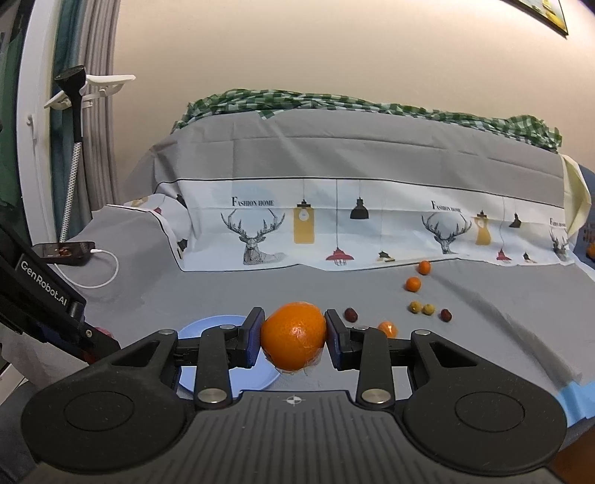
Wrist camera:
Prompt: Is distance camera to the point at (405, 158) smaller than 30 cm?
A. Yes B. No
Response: B

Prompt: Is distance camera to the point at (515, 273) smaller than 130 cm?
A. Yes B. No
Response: A

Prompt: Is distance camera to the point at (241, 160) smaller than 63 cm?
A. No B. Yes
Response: A

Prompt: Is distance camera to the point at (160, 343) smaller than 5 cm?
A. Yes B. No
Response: B

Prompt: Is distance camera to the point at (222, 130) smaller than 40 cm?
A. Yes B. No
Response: B

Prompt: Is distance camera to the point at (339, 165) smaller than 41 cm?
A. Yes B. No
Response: B

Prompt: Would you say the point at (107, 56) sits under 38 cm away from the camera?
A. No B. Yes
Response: A

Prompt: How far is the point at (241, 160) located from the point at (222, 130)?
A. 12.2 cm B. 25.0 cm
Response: A

